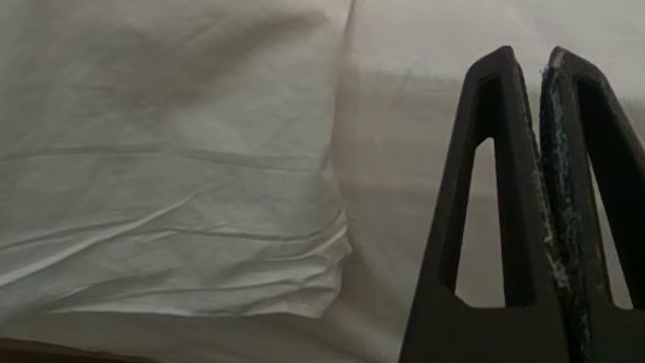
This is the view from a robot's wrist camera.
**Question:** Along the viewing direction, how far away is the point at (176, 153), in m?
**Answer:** 0.391 m

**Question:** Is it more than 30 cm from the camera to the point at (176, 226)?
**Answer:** yes

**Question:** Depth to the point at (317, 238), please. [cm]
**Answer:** 41.8 cm

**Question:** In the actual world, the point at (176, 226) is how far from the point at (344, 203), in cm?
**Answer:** 8.4 cm

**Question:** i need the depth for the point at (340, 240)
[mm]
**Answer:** 426 mm

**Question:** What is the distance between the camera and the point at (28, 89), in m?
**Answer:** 0.377 m

